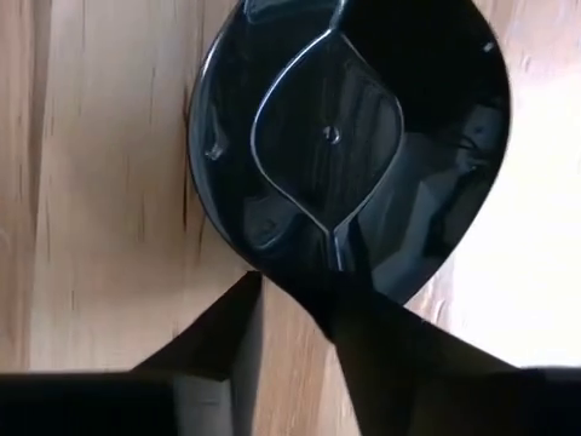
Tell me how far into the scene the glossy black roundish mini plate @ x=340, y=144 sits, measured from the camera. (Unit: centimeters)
Approximately 10.4 centimetres
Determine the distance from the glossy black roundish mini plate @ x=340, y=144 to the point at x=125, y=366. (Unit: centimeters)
Approximately 8.7 centimetres
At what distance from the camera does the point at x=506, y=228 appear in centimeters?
Approximately 16.1 centimetres
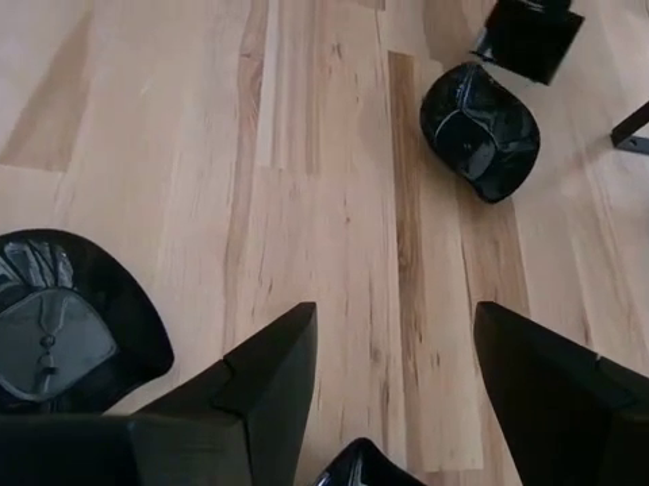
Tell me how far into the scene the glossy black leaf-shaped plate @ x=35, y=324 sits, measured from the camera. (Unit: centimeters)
Approximately 20.7 centimetres
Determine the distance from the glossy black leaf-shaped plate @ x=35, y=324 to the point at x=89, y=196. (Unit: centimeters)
Approximately 6.9 centimetres
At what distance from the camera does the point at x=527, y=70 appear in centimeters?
Approximately 31.6 centimetres
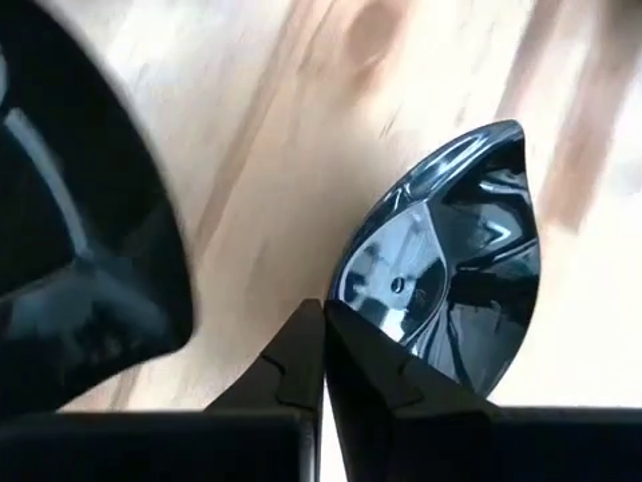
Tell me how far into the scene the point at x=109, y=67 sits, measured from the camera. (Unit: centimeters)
Approximately 10.3 centimetres
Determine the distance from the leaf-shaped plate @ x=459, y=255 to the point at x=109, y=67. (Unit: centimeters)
Approximately 10.8 centimetres
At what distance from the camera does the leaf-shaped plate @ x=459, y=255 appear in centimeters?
Approximately 13.1 centimetres
